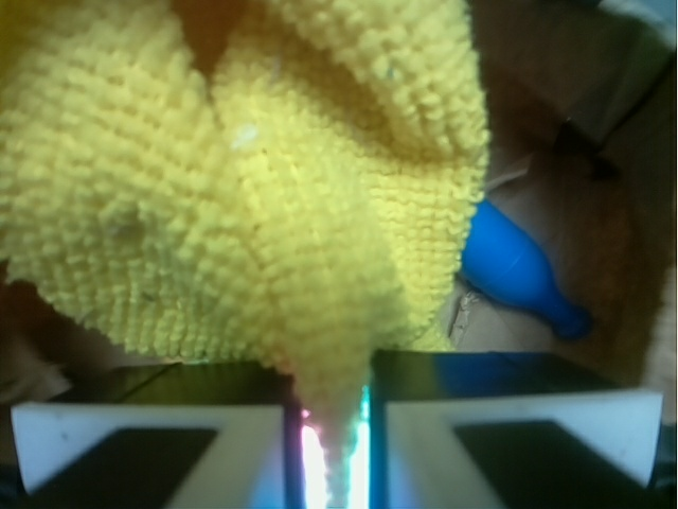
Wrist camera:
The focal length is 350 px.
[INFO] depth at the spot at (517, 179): 167 millimetres.
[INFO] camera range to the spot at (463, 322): 167 millimetres.
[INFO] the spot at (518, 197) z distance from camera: 168 millimetres.
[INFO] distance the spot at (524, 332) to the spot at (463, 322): 29 millimetres.
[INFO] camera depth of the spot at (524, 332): 161 millimetres.
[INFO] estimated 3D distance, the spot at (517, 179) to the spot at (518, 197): 9 millimetres.
